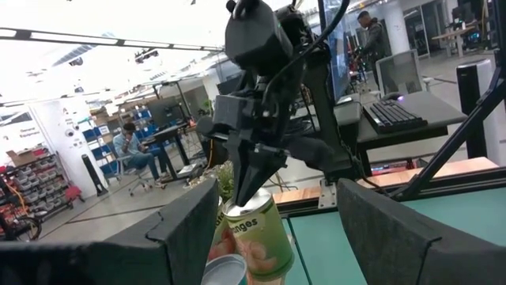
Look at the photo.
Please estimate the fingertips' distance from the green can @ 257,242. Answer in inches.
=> 8.4 inches.
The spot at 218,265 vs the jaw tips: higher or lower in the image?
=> Lower.
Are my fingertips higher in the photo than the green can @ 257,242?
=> Yes.
